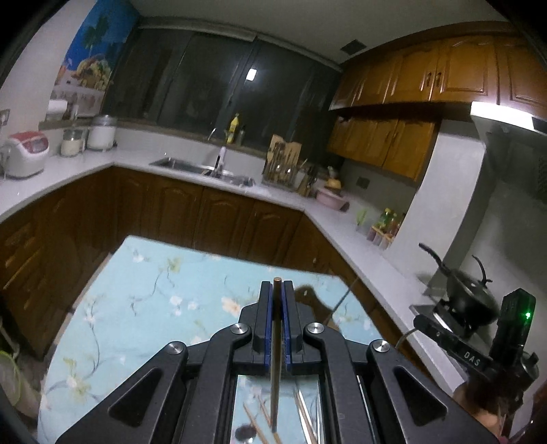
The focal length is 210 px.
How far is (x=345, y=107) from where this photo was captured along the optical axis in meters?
1.492

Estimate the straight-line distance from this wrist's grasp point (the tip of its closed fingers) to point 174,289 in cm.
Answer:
41.9

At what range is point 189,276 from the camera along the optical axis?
0.520m

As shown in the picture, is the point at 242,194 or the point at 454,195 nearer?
the point at 454,195

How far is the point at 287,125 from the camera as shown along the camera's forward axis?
185.7 cm

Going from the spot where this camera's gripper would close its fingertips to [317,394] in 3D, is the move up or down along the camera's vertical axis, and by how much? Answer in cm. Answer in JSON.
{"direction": "down", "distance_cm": 28.2}

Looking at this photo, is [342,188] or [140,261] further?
[342,188]

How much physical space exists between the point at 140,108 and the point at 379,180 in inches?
91.60

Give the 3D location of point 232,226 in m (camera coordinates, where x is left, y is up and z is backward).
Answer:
(0.307, 0.052, -1.460)

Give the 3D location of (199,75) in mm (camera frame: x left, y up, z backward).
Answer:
(733, 1514, -1487)

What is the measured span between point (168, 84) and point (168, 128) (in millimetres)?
512

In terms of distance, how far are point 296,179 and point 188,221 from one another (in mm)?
1002

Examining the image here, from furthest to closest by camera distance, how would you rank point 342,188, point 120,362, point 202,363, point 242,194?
1. point 342,188
2. point 242,194
3. point 120,362
4. point 202,363

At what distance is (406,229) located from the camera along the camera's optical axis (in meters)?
0.982

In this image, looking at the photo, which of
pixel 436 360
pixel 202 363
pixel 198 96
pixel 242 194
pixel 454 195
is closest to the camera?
pixel 202 363

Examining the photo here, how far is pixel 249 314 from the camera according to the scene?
91 millimetres

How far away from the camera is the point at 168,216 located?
132.0 cm

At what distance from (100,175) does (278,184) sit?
1411 mm

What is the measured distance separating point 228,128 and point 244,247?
1.109m

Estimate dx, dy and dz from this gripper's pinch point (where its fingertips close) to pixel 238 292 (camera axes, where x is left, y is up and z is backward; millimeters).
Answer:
(102, -119, -408)

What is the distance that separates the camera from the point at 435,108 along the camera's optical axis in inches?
28.00

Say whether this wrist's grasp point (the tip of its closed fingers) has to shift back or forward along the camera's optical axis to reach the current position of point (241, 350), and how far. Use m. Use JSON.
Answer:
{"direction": "back", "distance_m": 0.061}

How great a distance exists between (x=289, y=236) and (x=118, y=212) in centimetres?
131.2

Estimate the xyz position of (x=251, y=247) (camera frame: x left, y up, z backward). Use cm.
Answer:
(18.9, -10.2, -156.9)

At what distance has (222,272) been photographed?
0.587 meters

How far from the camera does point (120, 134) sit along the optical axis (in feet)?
4.589
